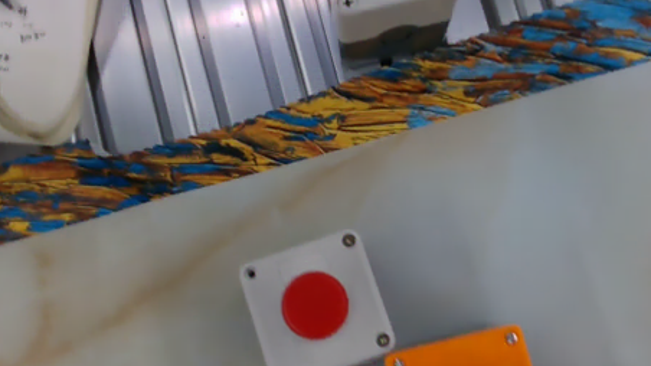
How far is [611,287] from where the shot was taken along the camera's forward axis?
0.420 m

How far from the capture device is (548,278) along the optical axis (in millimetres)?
424

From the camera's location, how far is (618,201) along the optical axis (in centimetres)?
43.2

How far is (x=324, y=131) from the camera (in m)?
0.453

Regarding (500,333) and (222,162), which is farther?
(222,162)

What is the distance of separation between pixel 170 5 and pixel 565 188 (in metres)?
0.306

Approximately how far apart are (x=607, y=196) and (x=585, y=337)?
0.315 feet

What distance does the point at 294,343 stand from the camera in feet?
1.165

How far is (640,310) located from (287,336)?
0.236m

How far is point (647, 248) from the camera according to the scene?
0.424m

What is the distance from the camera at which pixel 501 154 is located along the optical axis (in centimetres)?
44.3

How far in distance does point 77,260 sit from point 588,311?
1.121 ft

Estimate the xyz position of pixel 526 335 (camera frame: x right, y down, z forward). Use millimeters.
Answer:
(132, 100, 417)

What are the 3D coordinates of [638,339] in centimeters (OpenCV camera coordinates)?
(20.4, 10.2, 41.3)

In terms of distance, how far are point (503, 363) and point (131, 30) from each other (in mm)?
339

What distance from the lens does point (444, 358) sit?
1.158 feet

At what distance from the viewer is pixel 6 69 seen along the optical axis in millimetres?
461

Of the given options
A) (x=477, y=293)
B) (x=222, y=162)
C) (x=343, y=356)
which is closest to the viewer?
(x=343, y=356)

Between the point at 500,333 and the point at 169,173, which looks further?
the point at 169,173

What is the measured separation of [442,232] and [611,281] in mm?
115

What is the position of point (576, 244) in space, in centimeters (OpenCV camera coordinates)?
(16.8, 4.1, 42.8)

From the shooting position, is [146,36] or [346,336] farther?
[146,36]

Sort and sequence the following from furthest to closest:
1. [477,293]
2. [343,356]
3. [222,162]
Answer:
[222,162] → [477,293] → [343,356]
